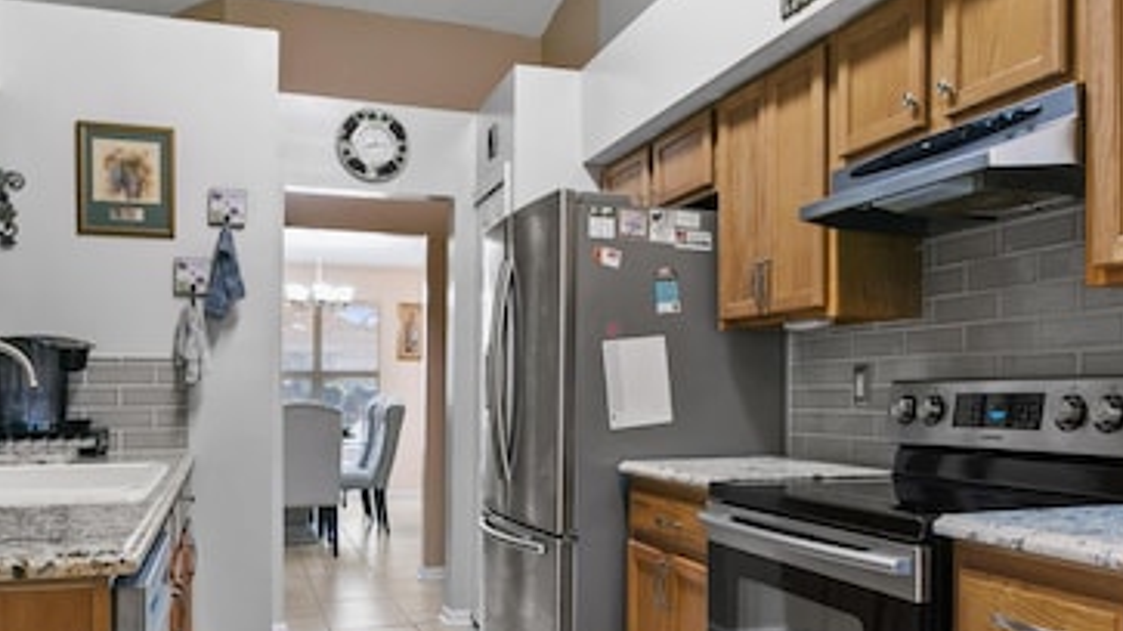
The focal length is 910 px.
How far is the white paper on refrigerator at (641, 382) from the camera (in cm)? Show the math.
Opposite edges: (633, 336), (642, 428)
True size: about 28.8 cm
Size in pixels = sqrt((642 - 633)^2 + (428 - 336)^2) = 92 px
Depth = focal length * true size / size in pixels = 910 * 28.8 / 92 = 284.9 cm
